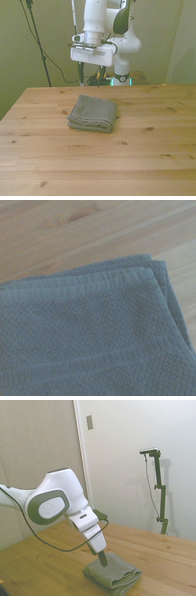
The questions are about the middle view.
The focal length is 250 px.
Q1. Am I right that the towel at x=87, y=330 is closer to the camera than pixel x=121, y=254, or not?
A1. Yes

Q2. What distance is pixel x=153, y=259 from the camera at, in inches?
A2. 12.6 in

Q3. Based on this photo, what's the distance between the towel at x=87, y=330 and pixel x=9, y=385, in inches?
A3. 3.8 in

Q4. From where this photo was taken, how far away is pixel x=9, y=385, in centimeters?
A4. 25.6 cm

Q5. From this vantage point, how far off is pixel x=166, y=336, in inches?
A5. 10.6 in

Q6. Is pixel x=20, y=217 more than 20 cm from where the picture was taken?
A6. Yes

